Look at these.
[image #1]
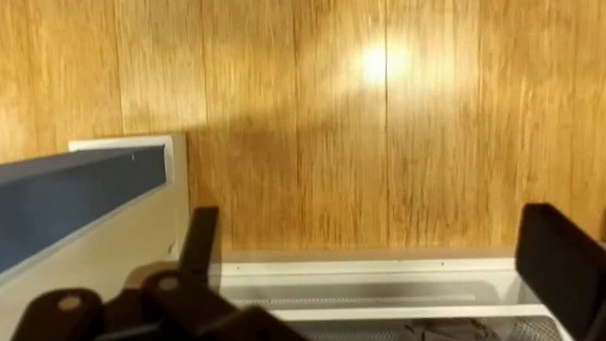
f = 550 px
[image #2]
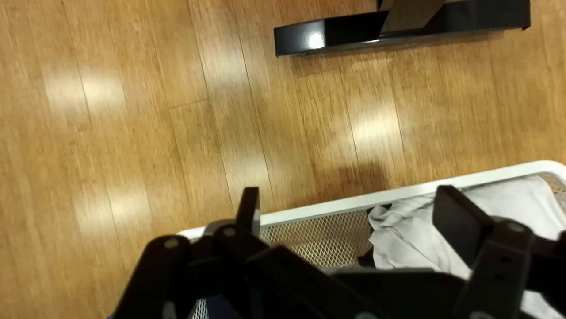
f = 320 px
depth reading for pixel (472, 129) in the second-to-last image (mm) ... 849
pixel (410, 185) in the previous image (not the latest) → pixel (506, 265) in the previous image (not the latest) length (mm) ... 174
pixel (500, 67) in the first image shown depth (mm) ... 836
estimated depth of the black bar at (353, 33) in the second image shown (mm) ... 856
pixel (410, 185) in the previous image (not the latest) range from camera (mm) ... 862
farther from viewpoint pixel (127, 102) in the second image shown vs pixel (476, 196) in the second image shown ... pixel (127, 102) in the second image shown
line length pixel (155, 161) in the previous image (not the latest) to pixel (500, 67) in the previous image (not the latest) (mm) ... 515
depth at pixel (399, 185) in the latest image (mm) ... 954
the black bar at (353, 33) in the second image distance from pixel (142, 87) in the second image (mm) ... 683
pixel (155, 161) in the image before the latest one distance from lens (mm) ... 693
